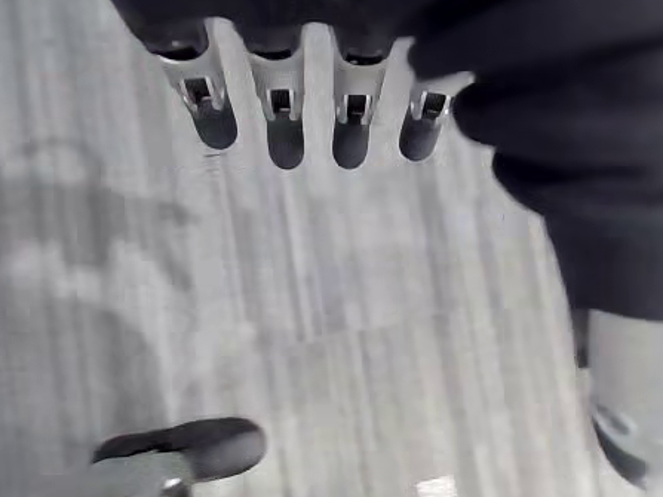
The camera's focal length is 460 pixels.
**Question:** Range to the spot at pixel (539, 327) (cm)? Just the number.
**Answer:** 75.1

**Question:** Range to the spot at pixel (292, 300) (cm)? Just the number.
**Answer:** 63.3

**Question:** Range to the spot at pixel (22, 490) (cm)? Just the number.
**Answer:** 51.4

